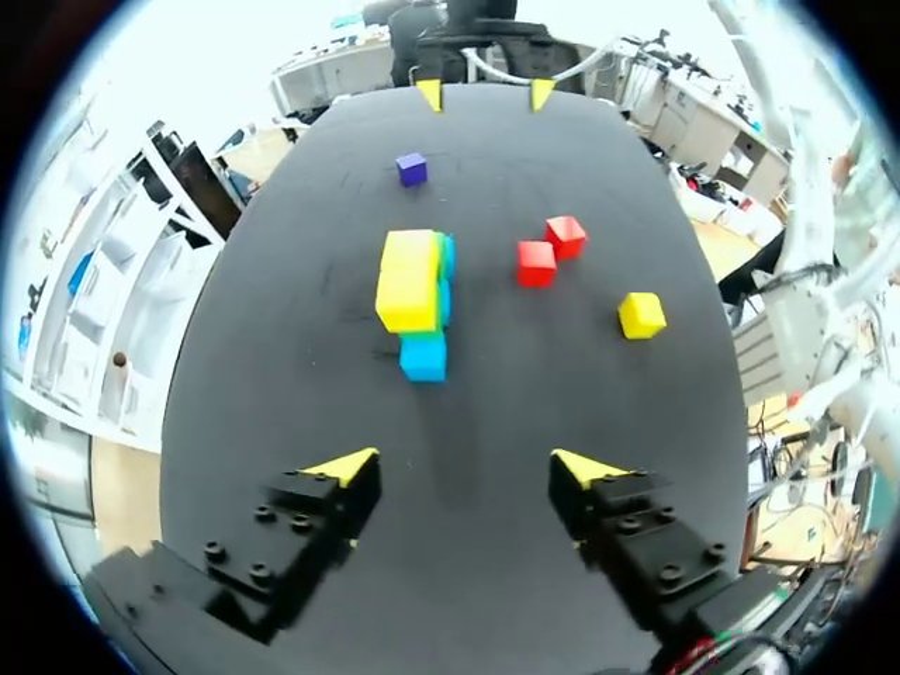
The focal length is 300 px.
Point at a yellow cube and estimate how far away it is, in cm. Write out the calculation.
Location: (408, 288)
Opposite edges: (407, 267), (407, 331)
Size in the image = 331 - 267 = 64 px
Real size ~ 3.8 cm
Depth = focal length * real size / size in the image = 300 * 3.8 / 64 = 17.8 cm
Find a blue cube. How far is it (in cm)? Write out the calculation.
Location: (423, 350)
Opposite edges: (400, 357), (446, 357)
Size in the image = 446 - 400 = 46 px
Real size ~ 3.4 cm
Depth = focal length * real size / size in the image = 300 * 3.4 / 46 = 22.2 cm
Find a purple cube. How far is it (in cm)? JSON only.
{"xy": [411, 165], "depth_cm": 30.6}
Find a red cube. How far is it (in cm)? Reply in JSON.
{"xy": [536, 253], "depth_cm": 24.6}
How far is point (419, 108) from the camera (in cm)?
43.9
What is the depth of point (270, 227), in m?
0.32
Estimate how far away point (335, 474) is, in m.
0.08
